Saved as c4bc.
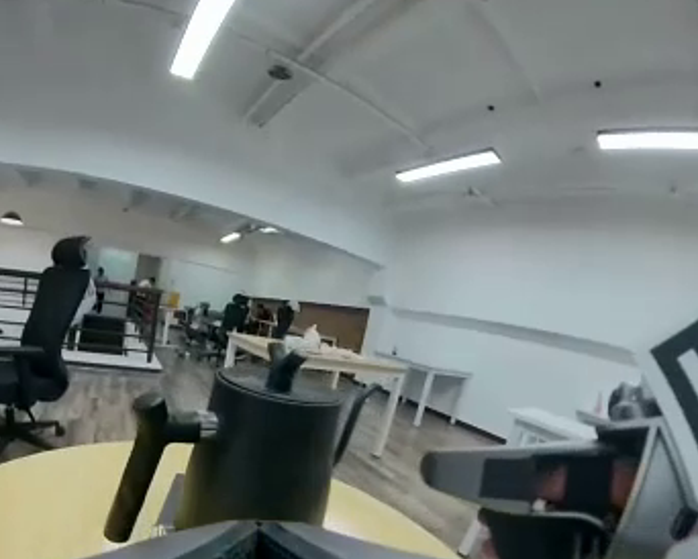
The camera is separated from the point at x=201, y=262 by 5.31 m.
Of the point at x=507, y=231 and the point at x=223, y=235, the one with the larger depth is the point at x=223, y=235.
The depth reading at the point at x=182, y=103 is 3.45 m.
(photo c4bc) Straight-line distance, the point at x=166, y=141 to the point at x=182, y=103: 0.58 m.
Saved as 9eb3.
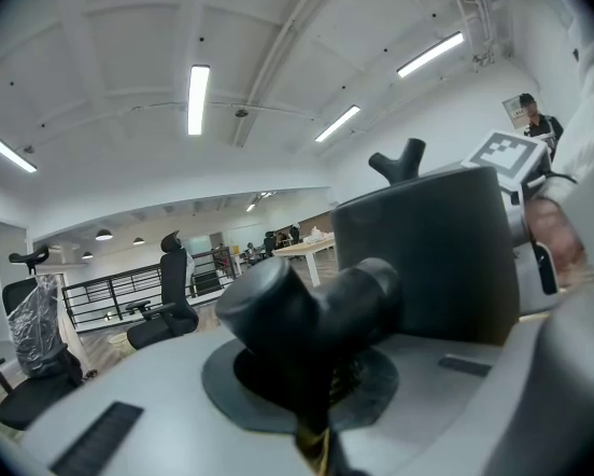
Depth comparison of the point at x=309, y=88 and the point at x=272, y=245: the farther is the point at x=272, y=245.
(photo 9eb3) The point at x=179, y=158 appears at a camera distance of 2.95 m.
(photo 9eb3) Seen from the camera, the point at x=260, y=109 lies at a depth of 2.18 m.
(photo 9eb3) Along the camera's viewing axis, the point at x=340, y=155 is 4.62 m out.
